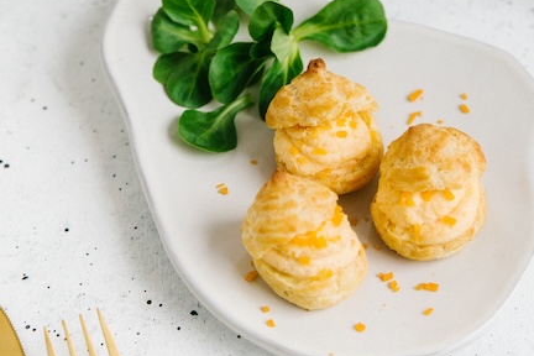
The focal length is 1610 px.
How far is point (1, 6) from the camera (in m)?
0.63
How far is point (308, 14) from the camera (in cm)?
61.3
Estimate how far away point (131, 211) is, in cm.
57.0
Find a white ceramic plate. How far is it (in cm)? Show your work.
Position in the image: (251, 166)
Opposite edges: (106, 66), (522, 273)
Apparent size = sqrt((522 - 106)^2 + (273 - 66)^2) = 465 px
Real size ≈ 16.2 cm
Depth = focal length * real size / apparent size = 1610 * 16.2 / 465 = 56.1 cm
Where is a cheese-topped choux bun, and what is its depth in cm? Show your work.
Position in the image: (325, 129)
Opposite edges: (293, 78), (362, 187)
Apparent size = sqrt((362 - 293)^2 + (187 - 78)^2) = 129 px
Real size ≈ 4.4 cm
Depth = focal length * real size / apparent size = 1610 * 4.4 / 129 = 54.9 cm
